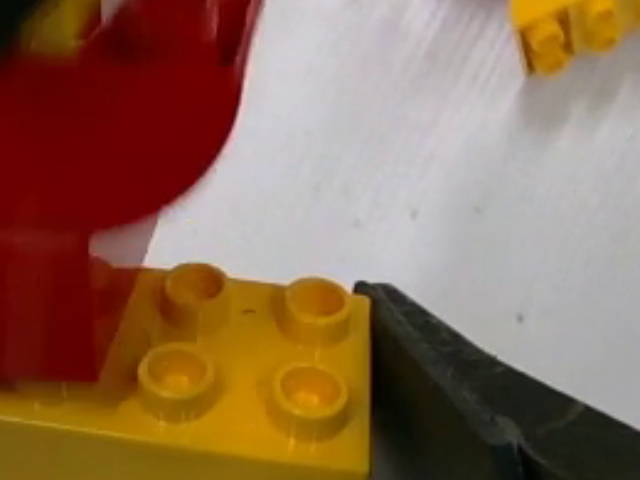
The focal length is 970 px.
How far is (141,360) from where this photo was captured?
0.120m

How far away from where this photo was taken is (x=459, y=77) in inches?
13.50

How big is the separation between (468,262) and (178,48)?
0.257 metres

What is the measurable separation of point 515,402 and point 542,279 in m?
0.239

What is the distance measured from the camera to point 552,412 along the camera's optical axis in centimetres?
9.7

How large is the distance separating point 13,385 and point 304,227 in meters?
0.238

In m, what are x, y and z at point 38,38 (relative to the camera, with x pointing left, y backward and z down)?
(0.025, -0.083, -0.018)

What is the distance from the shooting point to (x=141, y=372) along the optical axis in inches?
4.40

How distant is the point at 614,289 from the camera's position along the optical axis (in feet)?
1.073

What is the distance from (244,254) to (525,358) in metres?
0.101

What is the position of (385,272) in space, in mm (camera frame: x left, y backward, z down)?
(-21, -341, 11)

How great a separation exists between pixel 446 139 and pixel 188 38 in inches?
10.26

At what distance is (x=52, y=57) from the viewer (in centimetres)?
8.4

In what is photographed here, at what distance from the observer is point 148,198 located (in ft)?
0.304

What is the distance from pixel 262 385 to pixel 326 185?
9.14 inches

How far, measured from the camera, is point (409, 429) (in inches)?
4.70

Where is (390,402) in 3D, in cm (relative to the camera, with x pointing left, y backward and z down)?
(-0.9, -12.9, 2.1)

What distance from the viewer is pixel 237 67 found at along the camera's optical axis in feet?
0.289
